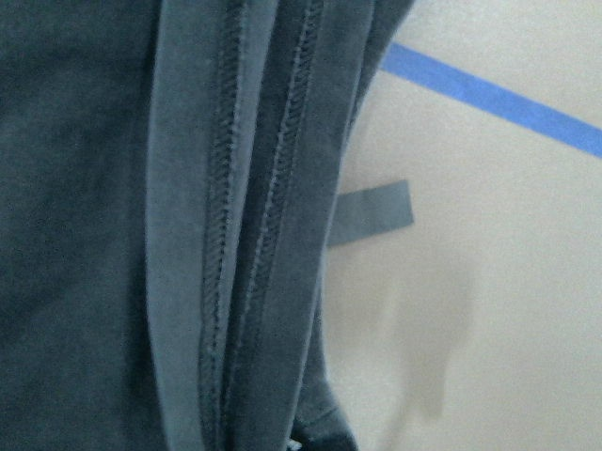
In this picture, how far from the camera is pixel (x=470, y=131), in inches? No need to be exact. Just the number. 6
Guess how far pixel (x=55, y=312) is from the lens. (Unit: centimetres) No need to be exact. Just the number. 12
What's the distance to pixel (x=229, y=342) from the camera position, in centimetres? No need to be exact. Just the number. 13
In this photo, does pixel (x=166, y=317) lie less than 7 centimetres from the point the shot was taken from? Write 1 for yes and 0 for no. 0
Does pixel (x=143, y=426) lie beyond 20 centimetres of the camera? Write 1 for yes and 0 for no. 0
